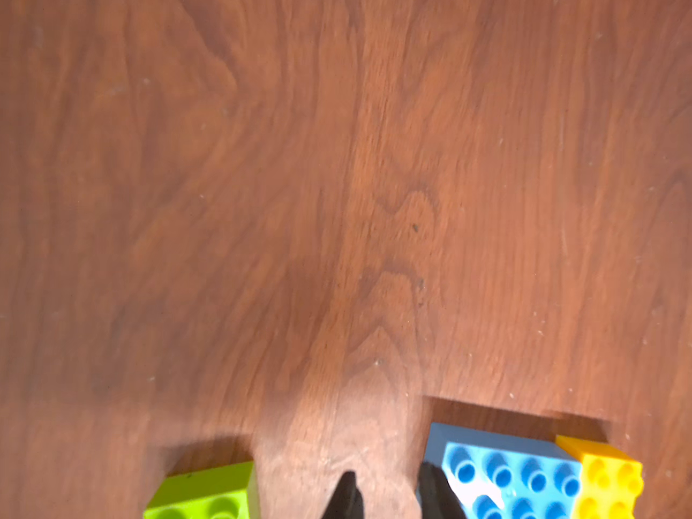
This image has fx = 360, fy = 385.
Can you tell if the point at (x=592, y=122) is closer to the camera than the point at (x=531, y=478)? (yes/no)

no

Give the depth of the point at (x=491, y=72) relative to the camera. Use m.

about 0.149 m

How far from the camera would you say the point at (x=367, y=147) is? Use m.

about 0.146 m

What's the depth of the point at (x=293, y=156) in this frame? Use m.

about 0.144 m

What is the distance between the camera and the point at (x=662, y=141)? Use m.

about 0.156 m

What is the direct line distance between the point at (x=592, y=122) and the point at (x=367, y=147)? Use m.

about 0.107 m

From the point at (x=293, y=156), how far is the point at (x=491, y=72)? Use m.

about 0.091 m

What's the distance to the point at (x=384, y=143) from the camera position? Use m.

about 0.147 m

